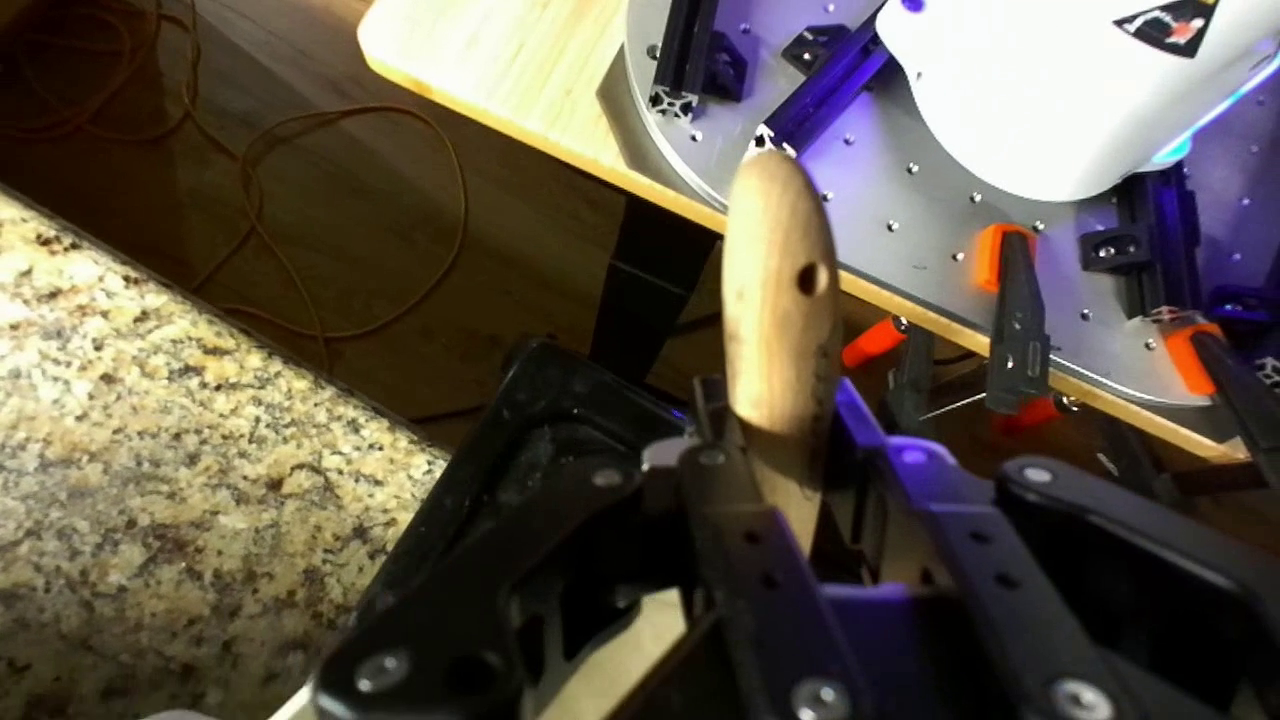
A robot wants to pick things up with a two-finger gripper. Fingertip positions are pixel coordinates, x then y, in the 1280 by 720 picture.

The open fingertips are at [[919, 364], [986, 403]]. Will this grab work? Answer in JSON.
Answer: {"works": false, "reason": "finger_hits_object"}

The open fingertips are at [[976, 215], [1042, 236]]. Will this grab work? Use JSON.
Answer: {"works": false, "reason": "slips"}

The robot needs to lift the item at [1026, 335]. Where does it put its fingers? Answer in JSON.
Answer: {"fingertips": [[950, 303], [1057, 338]]}

